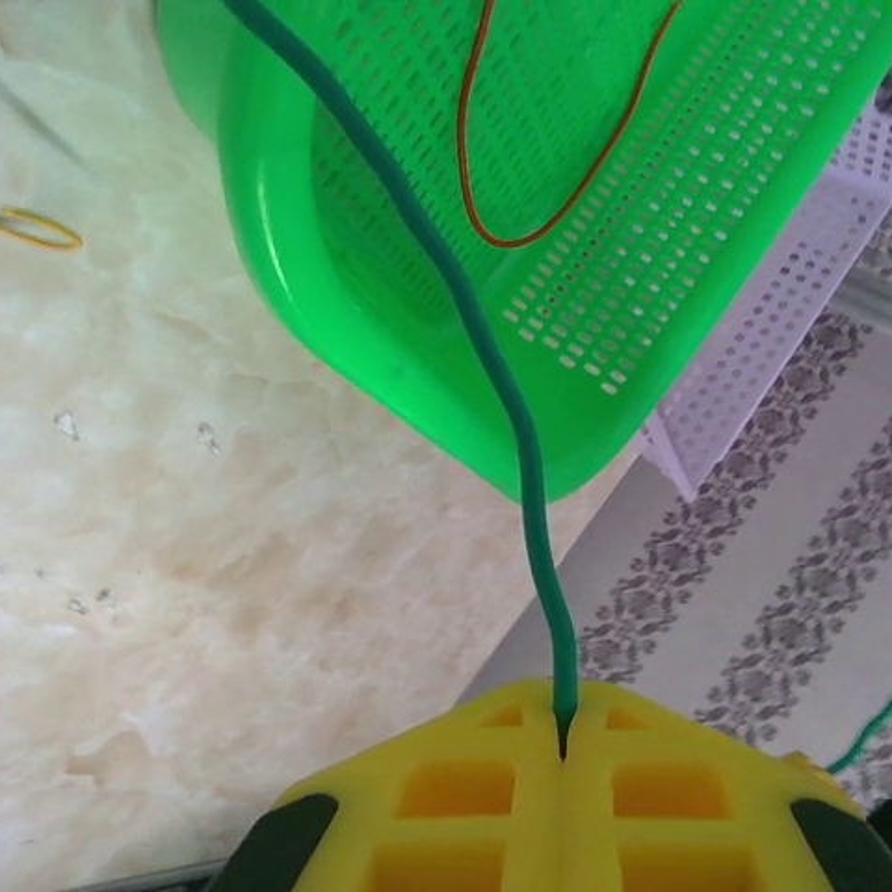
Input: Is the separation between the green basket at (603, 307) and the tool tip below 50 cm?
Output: Yes
